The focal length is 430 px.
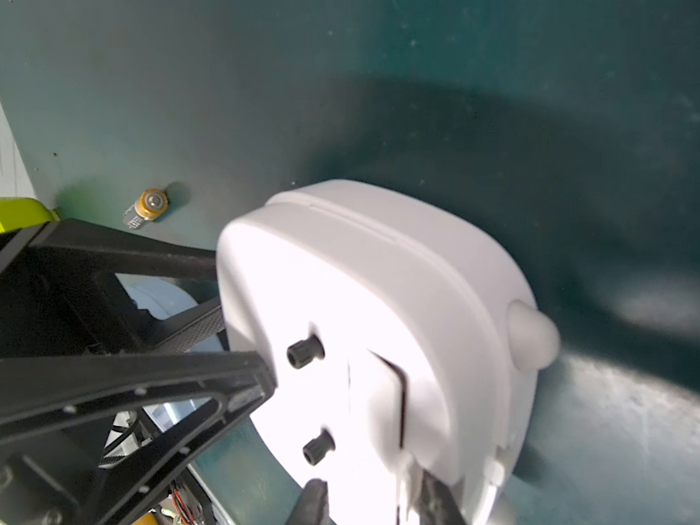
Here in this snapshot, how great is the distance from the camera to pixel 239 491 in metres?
0.33

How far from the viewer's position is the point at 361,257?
0.326ft

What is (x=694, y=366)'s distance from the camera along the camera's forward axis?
0.272ft

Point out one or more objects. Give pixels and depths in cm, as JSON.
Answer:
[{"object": "cover", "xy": [378, 405], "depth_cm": 10.1}]

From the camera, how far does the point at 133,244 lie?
164mm

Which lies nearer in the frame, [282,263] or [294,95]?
[282,263]

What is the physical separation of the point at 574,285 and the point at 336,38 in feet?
0.29

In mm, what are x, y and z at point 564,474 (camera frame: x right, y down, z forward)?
(57, 52, 113)

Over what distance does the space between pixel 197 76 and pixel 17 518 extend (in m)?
0.15

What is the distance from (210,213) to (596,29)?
17.4 cm

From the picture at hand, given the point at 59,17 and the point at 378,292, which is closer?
the point at 378,292

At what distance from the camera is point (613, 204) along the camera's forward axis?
84 mm

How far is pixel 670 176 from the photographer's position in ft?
0.25

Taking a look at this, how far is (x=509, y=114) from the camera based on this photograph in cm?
9.4

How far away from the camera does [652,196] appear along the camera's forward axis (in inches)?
3.13

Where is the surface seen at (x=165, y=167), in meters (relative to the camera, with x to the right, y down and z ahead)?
(-0.097, -0.047, 0.230)

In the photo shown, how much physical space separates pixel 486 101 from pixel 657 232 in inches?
1.68

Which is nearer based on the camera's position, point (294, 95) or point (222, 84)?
point (294, 95)
